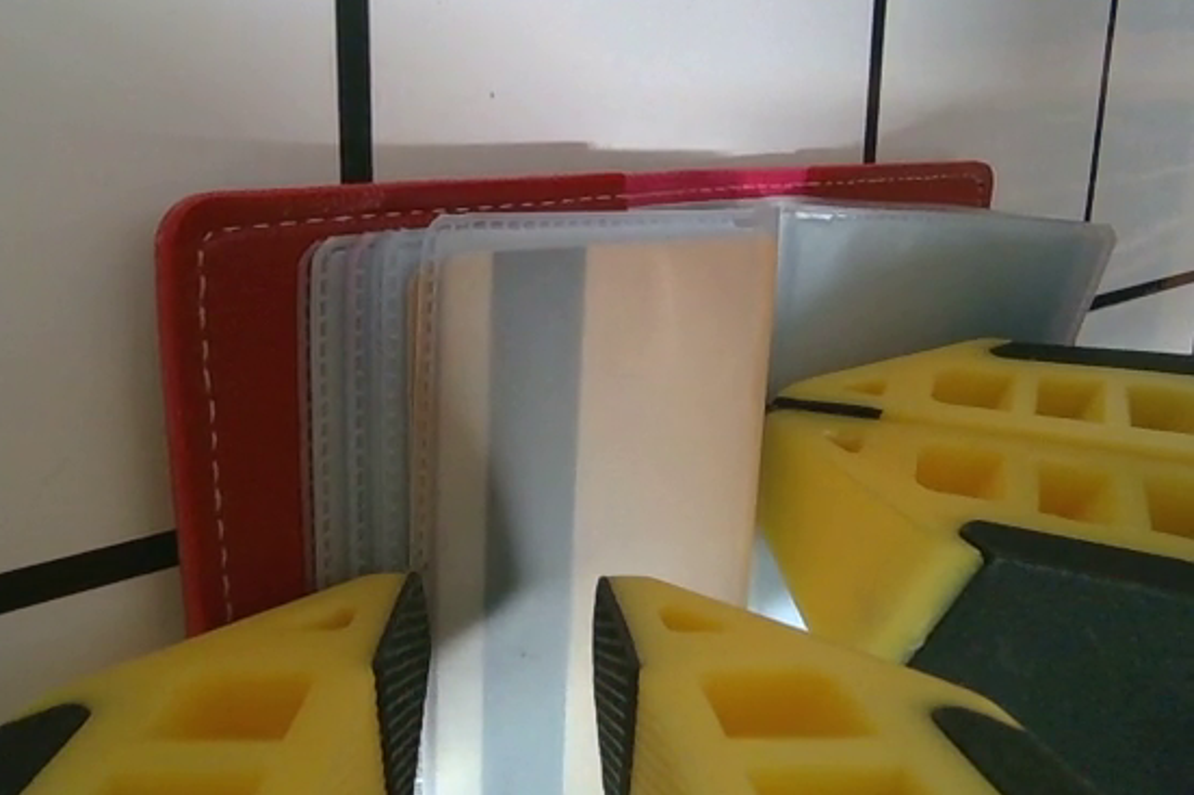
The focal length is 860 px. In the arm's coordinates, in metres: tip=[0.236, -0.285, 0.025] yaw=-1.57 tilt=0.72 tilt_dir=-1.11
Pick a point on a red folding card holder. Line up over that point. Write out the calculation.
Red folding card holder: at (241, 406)
Where the gripper would land: (480, 594)
Offset right in the image ≈ -0.024 m
Offset up in the image ≈ 0.026 m
Image right, in the arm's axes = (cos(yaw), sin(yaw)) = (cos(-1.57), sin(-1.57)) = (0.001, -1.000)
Image up, in the arm's axes = (-sin(yaw), cos(yaw)) = (1.000, 0.001)
Move = offset right × image right + offset up × image up = -0.024 × (0.001, -1.000) + 0.026 × (1.000, 0.001) = (0.026, 0.024) m
Goal = tip + move = (0.236, -0.285) + (0.026, 0.024) = (0.262, -0.261) m
Distance to move = √(0.026² + 0.024²) = 0.035 m
Lined up to begin with (within 0.02 m)? 0.035 ≥ 0.02, so no
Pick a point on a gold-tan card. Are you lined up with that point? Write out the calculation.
Gold-tan card: at (610, 427)
Where the gripper would land: (480, 594)
Offset right in the image ≈ 0.019 m
Offset up in the image ≈ 0.017 m
Image right, in the arm's axes = (cos(yaw), sin(yaw)) = (cos(-1.57), sin(-1.57)) = (0.001, -1.000)
Image up, in the arm's axes = (-sin(yaw), cos(yaw)) = (1.000, 0.001)
Move = offset right × image right + offset up × image up = 0.019 × (0.001, -1.000) + 0.017 × (1.000, 0.001) = (0.017, -0.019) m
Goal = tip + move = (0.236, -0.285) + (0.017, -0.019) = (0.253, -0.304) m
Distance to move = √(0.017² + (-0.019)²) = 0.025 m
Lined up (within 0.02 m)? 0.025 ≥ 0.02, so no
